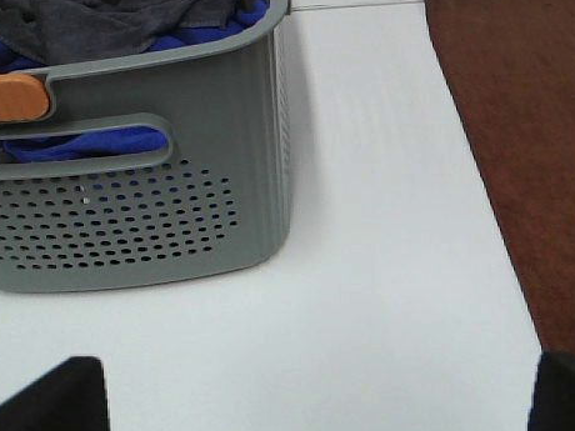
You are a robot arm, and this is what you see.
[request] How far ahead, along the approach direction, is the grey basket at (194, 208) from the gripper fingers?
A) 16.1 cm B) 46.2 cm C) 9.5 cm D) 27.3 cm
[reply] D)
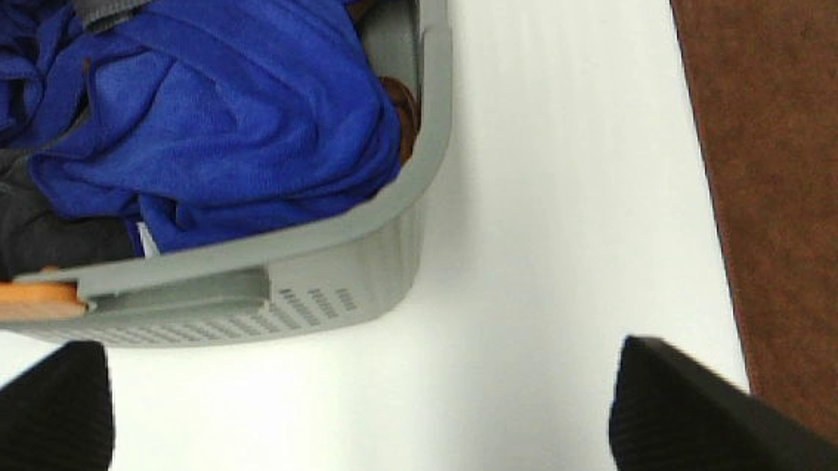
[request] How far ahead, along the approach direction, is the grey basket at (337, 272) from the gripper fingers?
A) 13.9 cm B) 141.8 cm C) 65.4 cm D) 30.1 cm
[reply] A)
